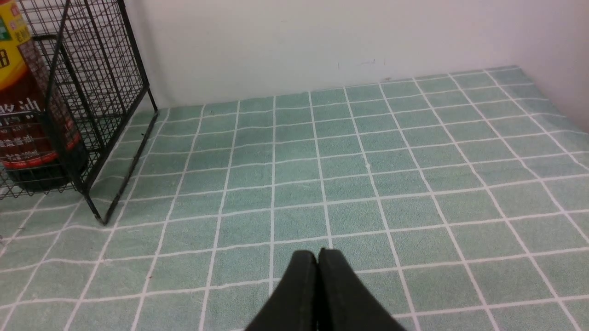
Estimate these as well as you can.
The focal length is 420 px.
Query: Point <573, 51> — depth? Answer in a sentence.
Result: I'd estimate 56 centimeters.
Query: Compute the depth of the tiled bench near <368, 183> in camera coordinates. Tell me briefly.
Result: 40 centimeters, roughly.
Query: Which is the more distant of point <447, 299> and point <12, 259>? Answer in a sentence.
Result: It would be point <12, 259>.
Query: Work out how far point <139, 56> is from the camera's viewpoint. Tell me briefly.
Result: About 53 centimeters.
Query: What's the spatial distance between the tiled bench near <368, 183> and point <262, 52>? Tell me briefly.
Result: About 25 centimeters, straight-line.
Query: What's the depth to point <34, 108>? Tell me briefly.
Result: Approximately 35 centimeters.
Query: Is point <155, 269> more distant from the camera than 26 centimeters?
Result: Yes.
